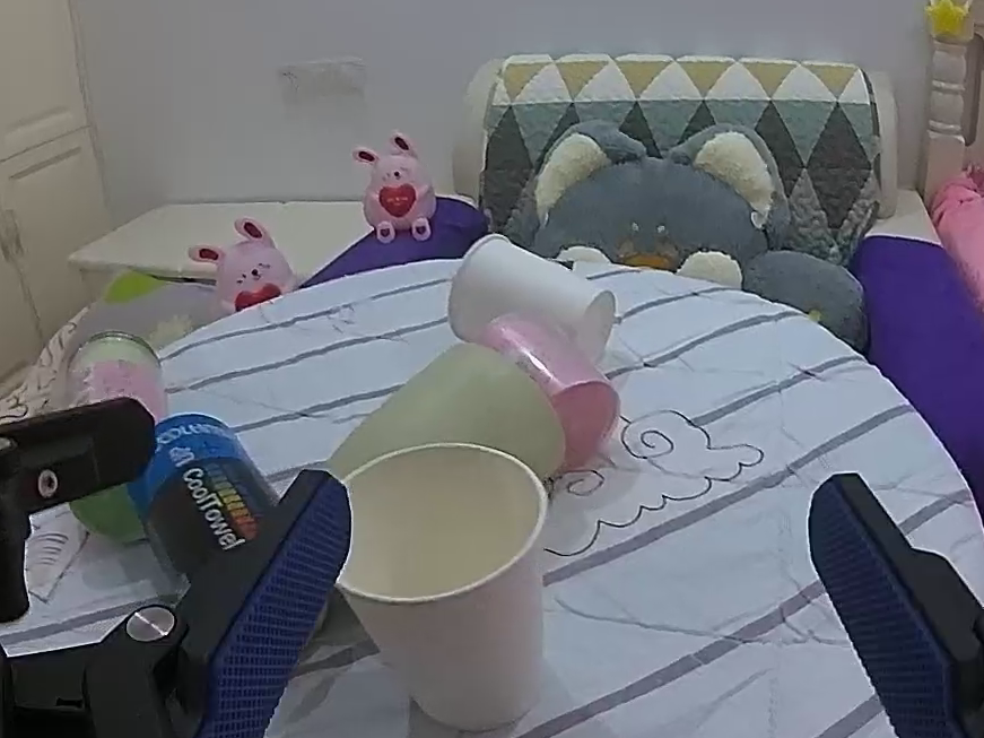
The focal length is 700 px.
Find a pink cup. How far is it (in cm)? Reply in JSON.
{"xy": [585, 400], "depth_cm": 32.5}
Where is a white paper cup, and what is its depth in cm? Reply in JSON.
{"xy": [453, 553], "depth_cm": 22.8}
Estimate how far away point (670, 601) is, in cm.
25.8
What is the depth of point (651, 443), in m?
0.353
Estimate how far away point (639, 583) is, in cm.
26.9
